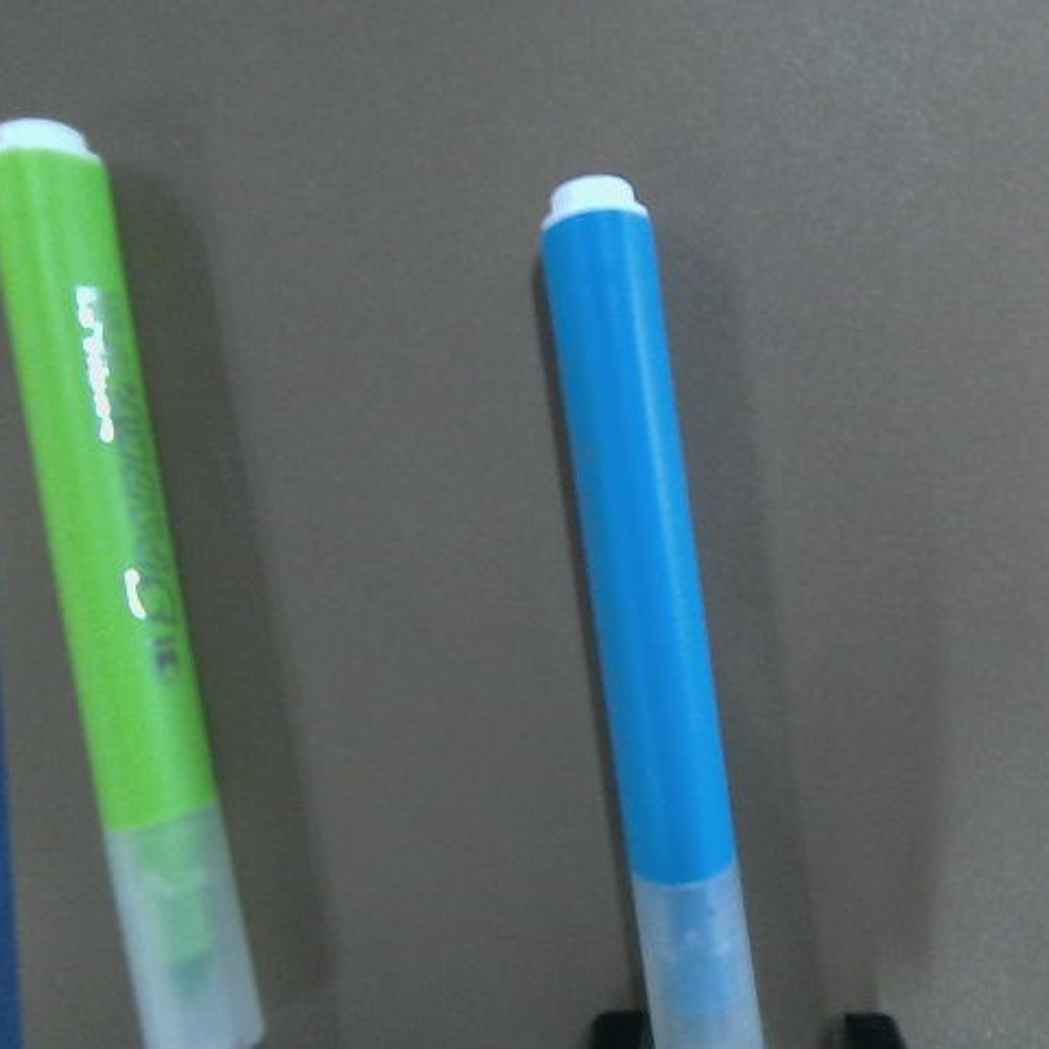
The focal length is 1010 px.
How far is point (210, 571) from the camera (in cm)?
14.8
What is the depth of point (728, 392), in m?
0.151
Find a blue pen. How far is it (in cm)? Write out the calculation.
Location: (599, 241)
Edges: (594, 622), (703, 608)
Size in pixels = sqrt((703 - 594)^2 + (622 - 608)^2) = 110 px
True size ≈ 1.5 cm
Depth = focal length * true size / size in pixels = 1010 * 1.5 / 110 = 13.8 cm
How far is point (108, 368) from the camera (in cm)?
13.5
